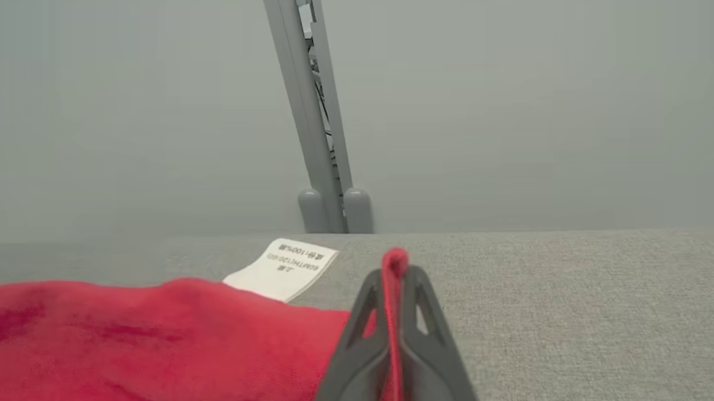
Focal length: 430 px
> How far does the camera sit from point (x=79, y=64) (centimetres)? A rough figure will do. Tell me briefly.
From the viewpoint of this photo, point (x=79, y=64) is 62 cm away.
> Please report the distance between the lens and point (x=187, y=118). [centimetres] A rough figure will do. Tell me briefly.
Point (x=187, y=118) has a depth from the camera of 64 cm.
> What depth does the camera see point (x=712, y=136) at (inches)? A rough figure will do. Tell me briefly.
Looking through the camera, point (x=712, y=136) is about 19 in away.
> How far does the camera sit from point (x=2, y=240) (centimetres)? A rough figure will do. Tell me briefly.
The camera is separated from point (x=2, y=240) by 85 cm.
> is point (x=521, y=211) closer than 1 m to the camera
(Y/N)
Y
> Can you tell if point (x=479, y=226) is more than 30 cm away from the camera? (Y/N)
Y
